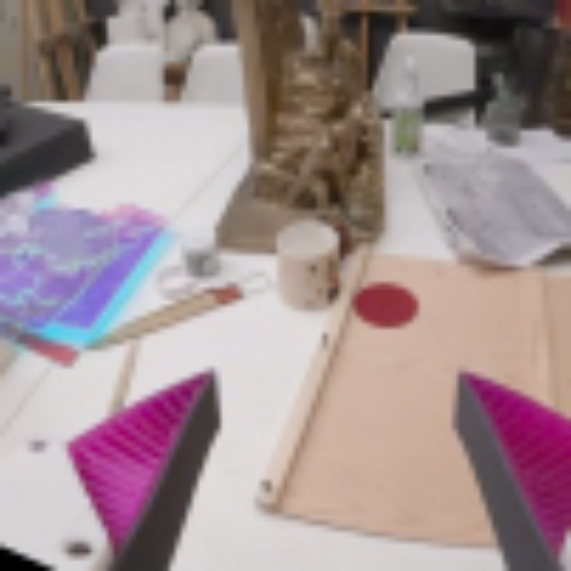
### How far from the flat tan sheet seen at (398, 415) is the spot at (42, 59)? Answer in a sentence. Don't guess: give "null" if it isn't shown.
They're about 280.5 centimetres apart.

### Can you tell if the spot at (364, 149) is closer to the camera than the spot at (127, 110)?
Yes.

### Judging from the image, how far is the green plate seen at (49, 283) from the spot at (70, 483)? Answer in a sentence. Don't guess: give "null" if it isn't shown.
null

### What is the direct line distance between the spot at (522, 65) and the spot at (392, 302)? Tell me briefly.
About 183.8 centimetres apart.

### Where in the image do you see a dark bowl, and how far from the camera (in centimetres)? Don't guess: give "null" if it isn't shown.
null

